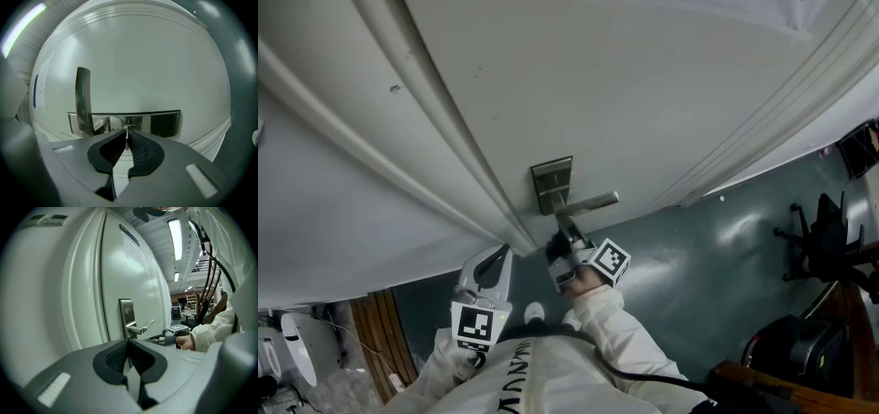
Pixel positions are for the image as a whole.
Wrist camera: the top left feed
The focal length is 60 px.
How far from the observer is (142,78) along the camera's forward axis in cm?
13.0

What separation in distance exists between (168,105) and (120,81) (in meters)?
0.130

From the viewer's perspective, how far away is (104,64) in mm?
129

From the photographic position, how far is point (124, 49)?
0.122 metres

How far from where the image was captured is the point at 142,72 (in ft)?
0.422

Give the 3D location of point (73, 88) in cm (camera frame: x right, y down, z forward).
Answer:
(-15.2, -3.5, 12.9)

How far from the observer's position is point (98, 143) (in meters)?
0.057

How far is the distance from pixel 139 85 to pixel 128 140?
0.371 feet

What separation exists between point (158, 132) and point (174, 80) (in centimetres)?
13.9

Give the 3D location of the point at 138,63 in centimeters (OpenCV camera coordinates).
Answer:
(2.2, -8.9, 12.6)

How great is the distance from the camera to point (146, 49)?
0.122 metres

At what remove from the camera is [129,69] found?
12.8cm

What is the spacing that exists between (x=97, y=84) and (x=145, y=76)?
0.112 m

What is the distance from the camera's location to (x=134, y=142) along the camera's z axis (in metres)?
0.085

